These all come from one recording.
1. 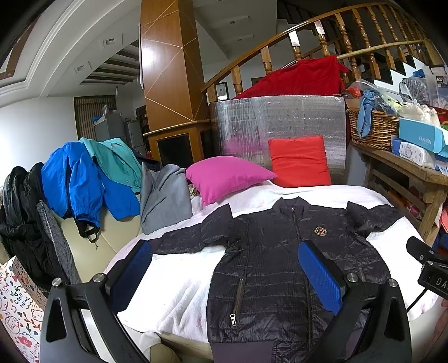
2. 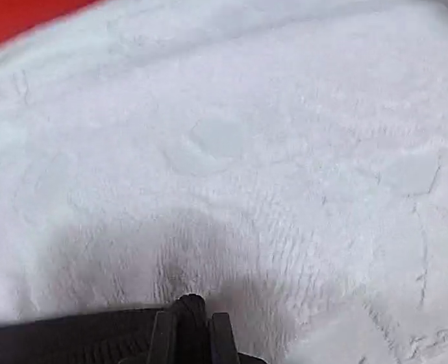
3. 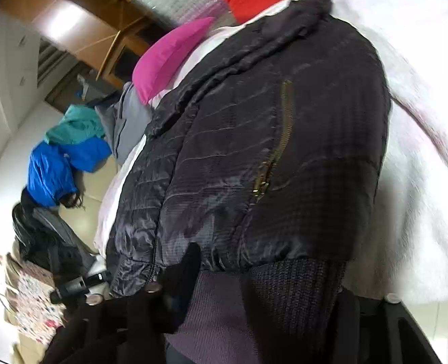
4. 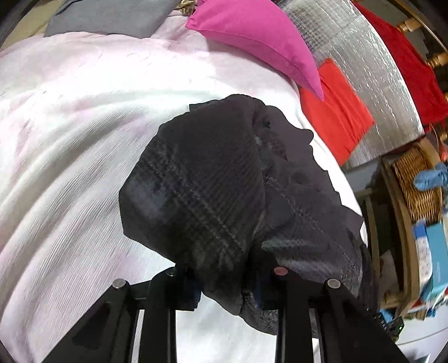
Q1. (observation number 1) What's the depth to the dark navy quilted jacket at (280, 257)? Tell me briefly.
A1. Roughly 463 millimeters from the viewpoint.

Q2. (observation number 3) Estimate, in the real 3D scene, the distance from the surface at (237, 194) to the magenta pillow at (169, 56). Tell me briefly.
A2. Roughly 689 millimeters.

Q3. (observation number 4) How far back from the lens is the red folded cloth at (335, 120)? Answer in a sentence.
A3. I'd say 648 millimeters.

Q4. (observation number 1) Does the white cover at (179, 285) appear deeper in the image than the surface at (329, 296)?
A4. yep

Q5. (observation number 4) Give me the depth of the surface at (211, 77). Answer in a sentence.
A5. I'd say 324 millimeters.

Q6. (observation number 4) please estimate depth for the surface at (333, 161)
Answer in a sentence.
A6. I'd say 586 millimeters.

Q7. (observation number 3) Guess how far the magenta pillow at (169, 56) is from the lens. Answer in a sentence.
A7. The magenta pillow at (169, 56) sits about 627 millimeters away.

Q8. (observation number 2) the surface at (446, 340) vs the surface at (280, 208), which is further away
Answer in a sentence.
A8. The surface at (280, 208) is further away.

